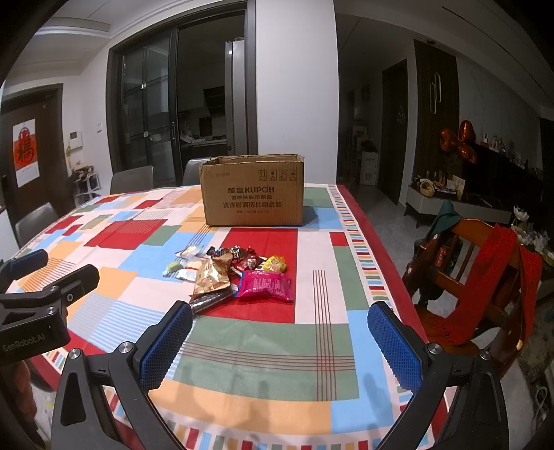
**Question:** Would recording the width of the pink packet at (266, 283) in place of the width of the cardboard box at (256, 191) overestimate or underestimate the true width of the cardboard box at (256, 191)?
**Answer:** Underestimate.

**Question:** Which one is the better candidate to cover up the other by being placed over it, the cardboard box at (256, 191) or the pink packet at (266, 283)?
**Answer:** The cardboard box.

